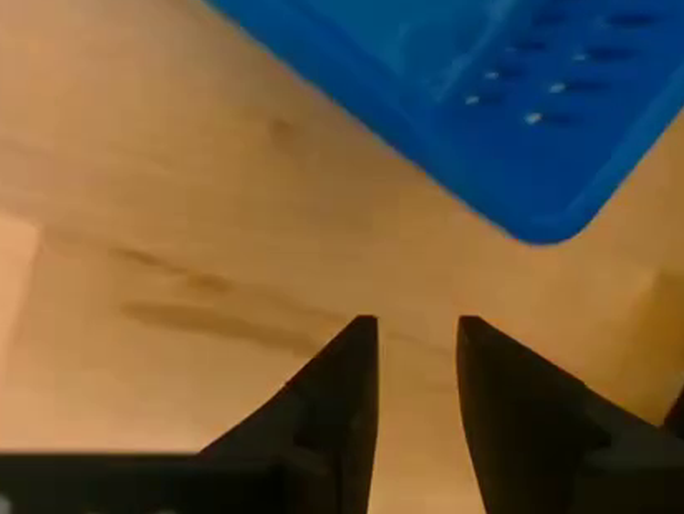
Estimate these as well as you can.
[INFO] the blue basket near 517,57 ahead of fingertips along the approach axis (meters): 0.048
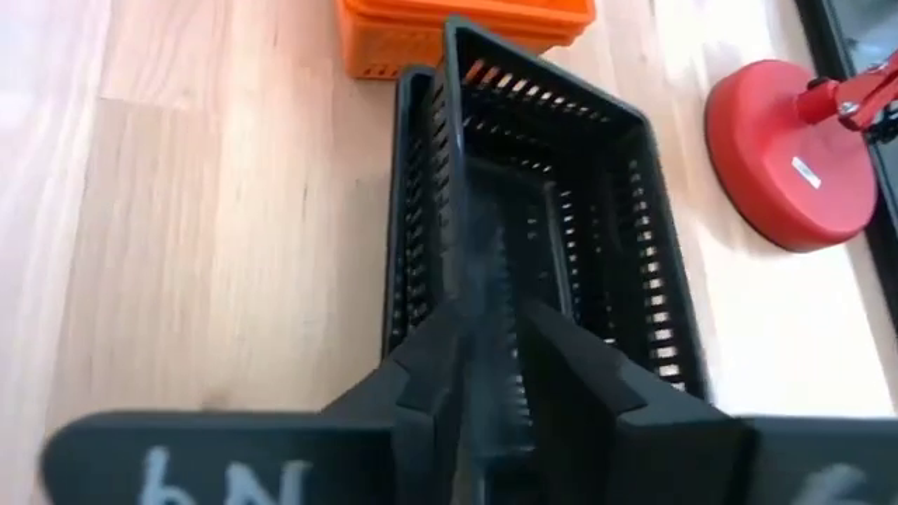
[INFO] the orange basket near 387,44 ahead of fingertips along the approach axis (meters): 0.126
